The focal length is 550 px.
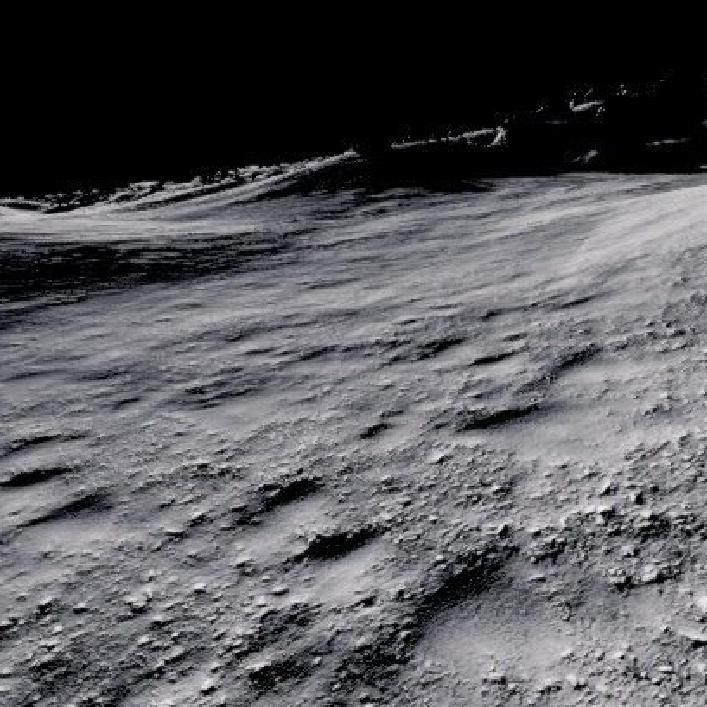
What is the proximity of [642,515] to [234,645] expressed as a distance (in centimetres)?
298

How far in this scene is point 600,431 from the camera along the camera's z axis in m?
4.99

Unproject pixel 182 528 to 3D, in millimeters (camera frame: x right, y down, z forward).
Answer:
(-1521, 1583, 4931)

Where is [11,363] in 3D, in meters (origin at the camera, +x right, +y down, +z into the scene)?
(-6.24, 0.27, 10.79)

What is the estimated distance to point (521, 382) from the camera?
654 centimetres

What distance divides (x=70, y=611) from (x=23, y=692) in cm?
72

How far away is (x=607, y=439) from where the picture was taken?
15.8ft

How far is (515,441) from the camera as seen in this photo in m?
5.19

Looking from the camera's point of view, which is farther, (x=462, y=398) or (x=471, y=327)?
(x=471, y=327)

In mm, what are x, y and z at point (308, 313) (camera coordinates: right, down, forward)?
(-866, -741, 11560)

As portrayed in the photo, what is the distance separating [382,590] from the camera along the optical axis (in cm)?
364

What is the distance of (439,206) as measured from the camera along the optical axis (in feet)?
81.6

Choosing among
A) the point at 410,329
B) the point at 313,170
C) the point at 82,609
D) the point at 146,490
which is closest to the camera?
the point at 82,609

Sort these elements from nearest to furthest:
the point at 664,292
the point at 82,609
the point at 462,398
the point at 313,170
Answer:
the point at 82,609
the point at 462,398
the point at 664,292
the point at 313,170

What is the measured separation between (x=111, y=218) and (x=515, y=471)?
108 ft

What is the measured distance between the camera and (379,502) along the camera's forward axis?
4.75m

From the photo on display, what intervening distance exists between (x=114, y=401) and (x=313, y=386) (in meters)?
2.99

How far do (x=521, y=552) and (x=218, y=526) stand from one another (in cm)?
266

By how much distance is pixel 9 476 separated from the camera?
6.56 meters

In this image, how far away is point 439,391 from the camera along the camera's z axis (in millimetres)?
6841

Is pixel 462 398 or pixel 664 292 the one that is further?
pixel 664 292

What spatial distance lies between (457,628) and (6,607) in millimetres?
3528

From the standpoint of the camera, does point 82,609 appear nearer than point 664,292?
Yes
